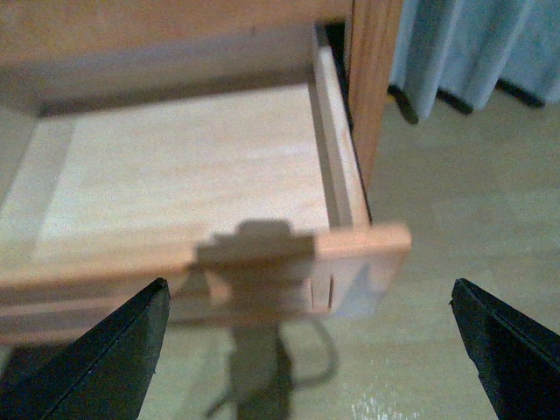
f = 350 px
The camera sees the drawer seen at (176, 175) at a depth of 35.8 cm.
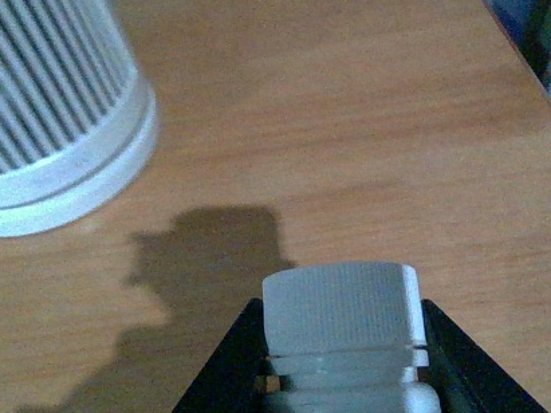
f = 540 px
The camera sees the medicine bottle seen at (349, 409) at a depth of 7.3 cm.
